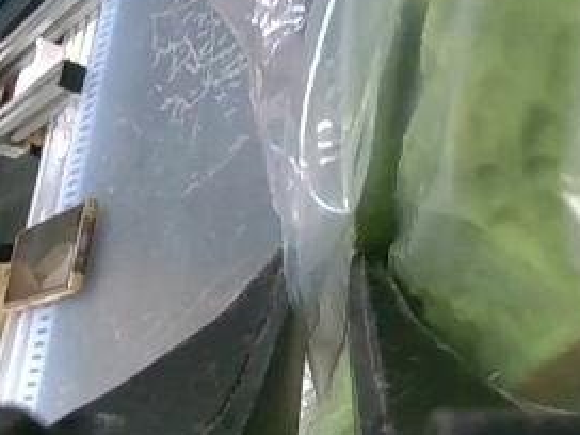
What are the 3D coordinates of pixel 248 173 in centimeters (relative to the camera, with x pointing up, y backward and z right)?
(2.7, -51.6, -2.5)

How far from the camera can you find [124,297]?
0.611 metres

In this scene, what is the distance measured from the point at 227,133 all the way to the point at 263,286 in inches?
17.09

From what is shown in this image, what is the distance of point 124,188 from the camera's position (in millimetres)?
666

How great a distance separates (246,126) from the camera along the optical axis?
1.754 feet

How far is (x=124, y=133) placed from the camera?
69.7 centimetres

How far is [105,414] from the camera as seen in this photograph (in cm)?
8.2

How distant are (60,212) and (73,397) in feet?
0.561

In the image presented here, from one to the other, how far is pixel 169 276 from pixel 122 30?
0.306 m

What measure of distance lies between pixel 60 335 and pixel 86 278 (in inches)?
2.03

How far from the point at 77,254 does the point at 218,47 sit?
0.675ft

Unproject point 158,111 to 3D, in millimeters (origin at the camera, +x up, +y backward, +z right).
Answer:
(83, -657, -101)

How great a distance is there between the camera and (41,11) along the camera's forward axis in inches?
36.66

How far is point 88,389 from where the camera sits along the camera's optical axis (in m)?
0.619

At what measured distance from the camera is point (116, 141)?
710 millimetres

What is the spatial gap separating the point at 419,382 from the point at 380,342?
13 mm

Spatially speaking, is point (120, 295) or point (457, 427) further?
point (120, 295)

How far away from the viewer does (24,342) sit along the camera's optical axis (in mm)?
752

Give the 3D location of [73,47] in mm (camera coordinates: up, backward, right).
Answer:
(179, -884, -226)
